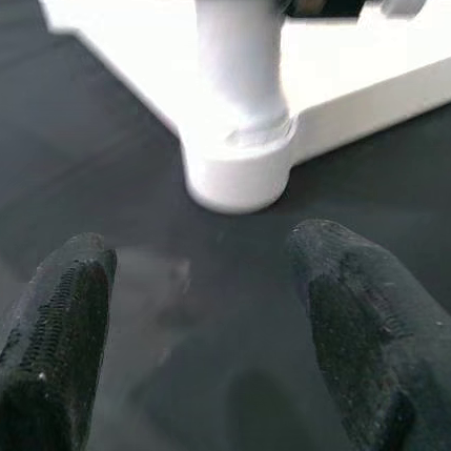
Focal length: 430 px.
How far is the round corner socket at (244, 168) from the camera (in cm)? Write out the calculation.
Actual span ≈ 5.7 cm
Opposite edges: (185, 177), (294, 162)
Span in pixels = sqrt((294 - 185)^2 + (177 - 162)^2) = 110 px
Distance = focal length * actual span / span in pixels = 430 * 5.7 / 110 = 22.3 cm
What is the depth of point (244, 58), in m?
0.17
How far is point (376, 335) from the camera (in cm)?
6.5
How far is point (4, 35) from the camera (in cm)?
45.6
